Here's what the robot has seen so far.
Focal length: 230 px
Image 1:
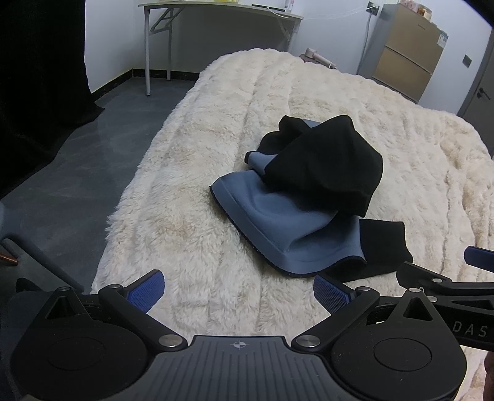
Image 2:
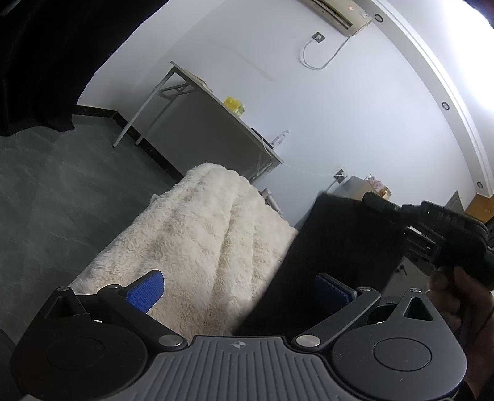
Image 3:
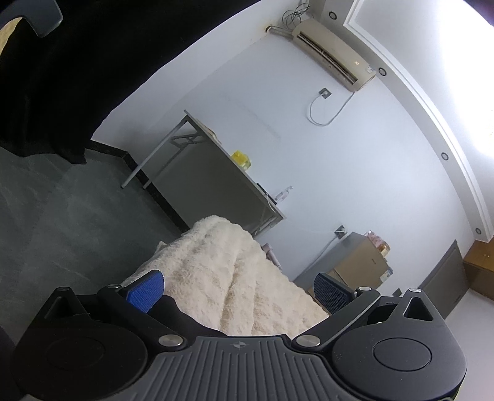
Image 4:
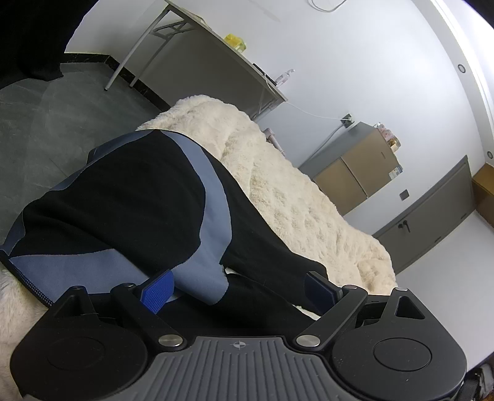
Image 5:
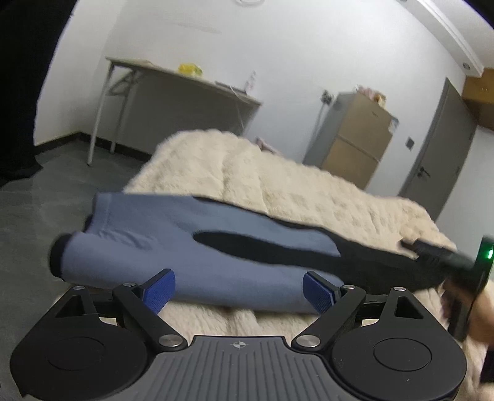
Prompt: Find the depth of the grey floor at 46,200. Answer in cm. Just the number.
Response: 84.4

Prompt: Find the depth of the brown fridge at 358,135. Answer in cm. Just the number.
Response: 122.4

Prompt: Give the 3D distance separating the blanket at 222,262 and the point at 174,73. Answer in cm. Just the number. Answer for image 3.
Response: 159.3

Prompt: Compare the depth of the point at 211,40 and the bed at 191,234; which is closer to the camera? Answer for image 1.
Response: bed at 191,234

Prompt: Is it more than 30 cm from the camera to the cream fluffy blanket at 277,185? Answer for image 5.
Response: yes

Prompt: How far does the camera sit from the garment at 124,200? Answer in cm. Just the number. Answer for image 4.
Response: 20.0

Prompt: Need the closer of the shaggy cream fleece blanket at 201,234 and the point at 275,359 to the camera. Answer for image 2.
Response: point at 275,359

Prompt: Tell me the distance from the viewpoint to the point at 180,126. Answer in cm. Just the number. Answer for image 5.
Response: 154.8

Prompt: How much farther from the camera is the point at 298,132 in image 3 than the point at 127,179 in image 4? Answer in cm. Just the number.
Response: 153.0

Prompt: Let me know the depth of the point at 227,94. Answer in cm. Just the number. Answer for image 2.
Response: 160.5

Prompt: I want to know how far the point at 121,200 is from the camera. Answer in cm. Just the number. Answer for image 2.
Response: 111.8

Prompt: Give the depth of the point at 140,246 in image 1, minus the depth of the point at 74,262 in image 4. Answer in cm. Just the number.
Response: 10.5

